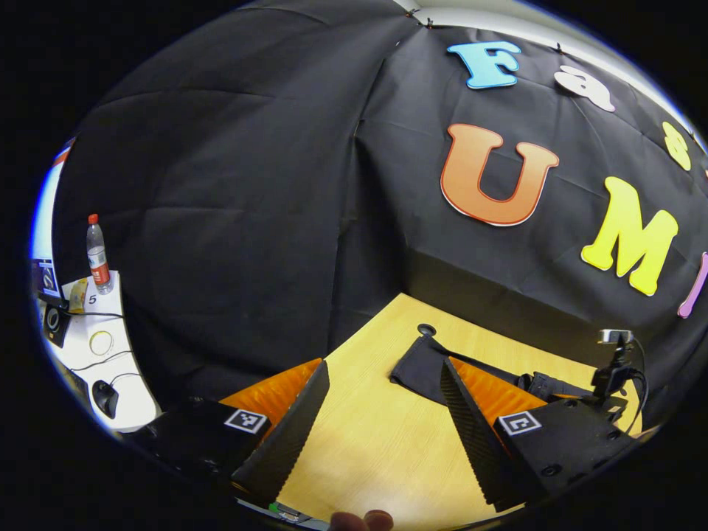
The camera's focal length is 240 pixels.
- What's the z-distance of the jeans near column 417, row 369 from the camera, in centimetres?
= 42.4
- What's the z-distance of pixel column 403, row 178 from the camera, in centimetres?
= 60.8
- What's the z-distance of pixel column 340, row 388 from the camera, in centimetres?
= 37.0
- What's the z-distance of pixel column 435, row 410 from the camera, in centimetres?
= 33.4
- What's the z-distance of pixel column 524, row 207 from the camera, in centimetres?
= 46.5
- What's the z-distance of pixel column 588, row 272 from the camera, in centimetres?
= 38.8
